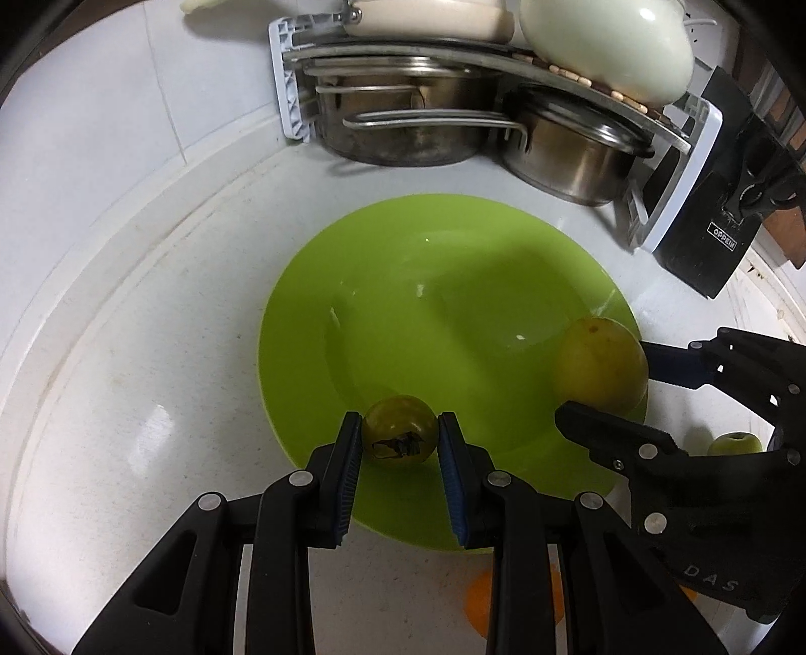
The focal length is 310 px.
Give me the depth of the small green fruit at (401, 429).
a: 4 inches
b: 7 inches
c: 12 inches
a
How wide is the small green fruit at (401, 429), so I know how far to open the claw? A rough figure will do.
1 inch
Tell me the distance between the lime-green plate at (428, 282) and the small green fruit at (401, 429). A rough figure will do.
4 inches
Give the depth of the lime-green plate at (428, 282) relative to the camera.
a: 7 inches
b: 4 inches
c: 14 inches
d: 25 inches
a
